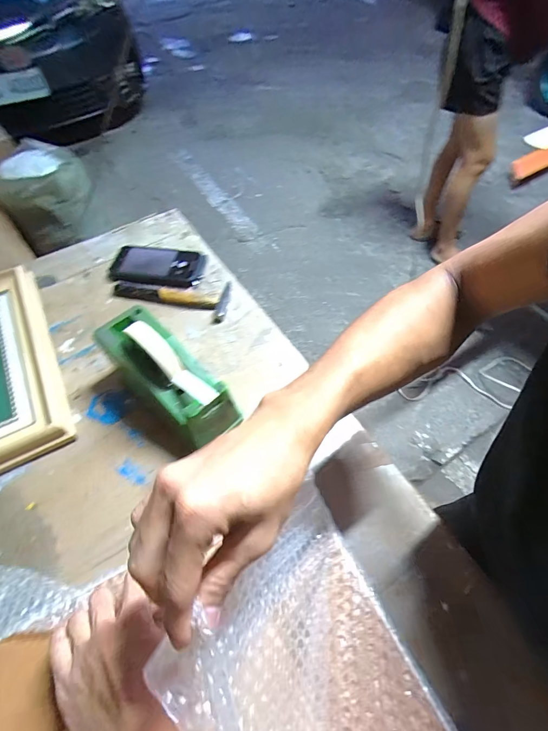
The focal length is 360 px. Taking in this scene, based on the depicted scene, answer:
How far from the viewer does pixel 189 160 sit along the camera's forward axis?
2.471 meters

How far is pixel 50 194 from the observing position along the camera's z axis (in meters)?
1.179

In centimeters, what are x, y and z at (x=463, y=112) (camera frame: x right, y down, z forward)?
(67.4, -90.2, 127.4)

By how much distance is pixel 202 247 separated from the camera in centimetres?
69.0

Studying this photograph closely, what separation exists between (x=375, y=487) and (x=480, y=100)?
152.1 cm

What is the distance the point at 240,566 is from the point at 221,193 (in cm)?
238.3

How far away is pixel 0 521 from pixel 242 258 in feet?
5.431

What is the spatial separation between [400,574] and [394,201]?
7.289ft

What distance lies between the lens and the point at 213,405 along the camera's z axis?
403mm

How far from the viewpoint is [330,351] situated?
0.276 m

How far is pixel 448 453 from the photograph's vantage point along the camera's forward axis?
1291 millimetres

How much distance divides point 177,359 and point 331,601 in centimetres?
29.9

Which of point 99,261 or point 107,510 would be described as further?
point 99,261

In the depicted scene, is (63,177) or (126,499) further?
(63,177)

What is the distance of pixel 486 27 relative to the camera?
1.117 metres

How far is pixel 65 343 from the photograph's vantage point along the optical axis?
1.887 feet

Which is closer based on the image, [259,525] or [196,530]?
[196,530]

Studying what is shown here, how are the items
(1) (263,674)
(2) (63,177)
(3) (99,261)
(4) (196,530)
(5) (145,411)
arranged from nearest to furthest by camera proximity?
(4) (196,530)
(1) (263,674)
(5) (145,411)
(3) (99,261)
(2) (63,177)

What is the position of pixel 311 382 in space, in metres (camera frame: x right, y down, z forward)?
(0.026, 0.011, 0.248)

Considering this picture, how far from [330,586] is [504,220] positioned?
217.0 centimetres

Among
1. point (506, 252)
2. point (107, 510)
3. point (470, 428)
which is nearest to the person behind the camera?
point (506, 252)

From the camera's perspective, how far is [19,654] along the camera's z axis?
1.062 feet

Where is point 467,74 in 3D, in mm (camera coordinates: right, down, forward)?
(644, -971, 1193)
